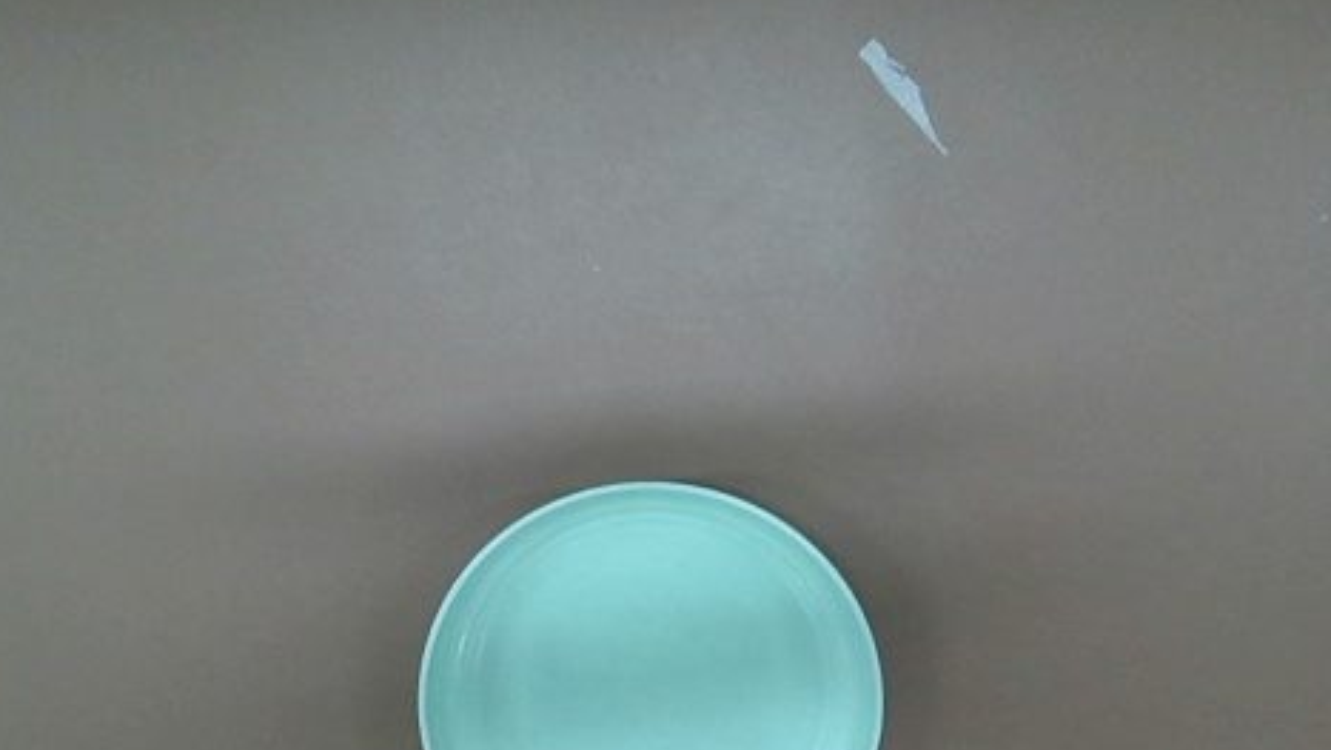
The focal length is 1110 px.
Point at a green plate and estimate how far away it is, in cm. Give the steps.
Pixel: (654, 694)
Edge pixels: (420, 701), (882, 701)
Size in pixels = 882 − 420 = 462 px
True size ≈ 19.9 cm
Distance = focal length × true size ÷ size in pixels = 1110 × 19.9 ÷ 462 = 47.8 cm
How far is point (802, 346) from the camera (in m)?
0.470
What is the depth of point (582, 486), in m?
0.482
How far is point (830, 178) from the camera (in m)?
0.456
